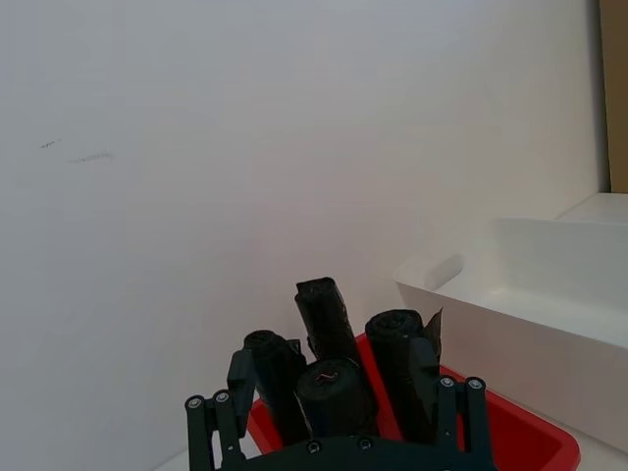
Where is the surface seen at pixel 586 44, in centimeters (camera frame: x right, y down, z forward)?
(51.7, -35.4, 73.2)

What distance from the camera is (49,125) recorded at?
364 mm

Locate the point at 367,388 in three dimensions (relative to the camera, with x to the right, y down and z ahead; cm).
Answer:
(3.7, 11.3, 27.6)

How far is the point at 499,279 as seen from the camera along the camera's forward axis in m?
0.557

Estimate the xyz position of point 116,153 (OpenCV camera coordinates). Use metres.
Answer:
(-0.204, -0.078, 0.393)

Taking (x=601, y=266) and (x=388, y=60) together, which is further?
(x=388, y=60)

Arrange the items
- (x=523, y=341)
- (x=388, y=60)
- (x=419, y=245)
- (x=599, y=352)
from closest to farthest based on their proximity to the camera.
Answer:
1. (x=599, y=352)
2. (x=523, y=341)
3. (x=388, y=60)
4. (x=419, y=245)

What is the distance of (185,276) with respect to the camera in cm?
43.7

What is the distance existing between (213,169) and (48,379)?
27.2cm

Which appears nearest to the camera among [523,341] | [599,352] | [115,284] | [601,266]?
[599,352]

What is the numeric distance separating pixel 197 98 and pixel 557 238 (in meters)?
0.459

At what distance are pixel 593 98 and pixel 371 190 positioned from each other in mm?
563

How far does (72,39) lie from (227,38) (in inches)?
5.96

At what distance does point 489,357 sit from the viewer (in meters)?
0.386

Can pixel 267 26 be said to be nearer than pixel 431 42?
Yes

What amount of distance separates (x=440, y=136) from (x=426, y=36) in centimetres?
14.4

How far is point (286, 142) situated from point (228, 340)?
252 millimetres

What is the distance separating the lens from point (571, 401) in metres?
0.343

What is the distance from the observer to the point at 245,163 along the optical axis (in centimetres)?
45.7

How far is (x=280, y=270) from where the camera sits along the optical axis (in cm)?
49.0

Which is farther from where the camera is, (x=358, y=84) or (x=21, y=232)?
(x=358, y=84)

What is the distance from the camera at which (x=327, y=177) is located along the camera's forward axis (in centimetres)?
50.8

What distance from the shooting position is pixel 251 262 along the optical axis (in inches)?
18.58
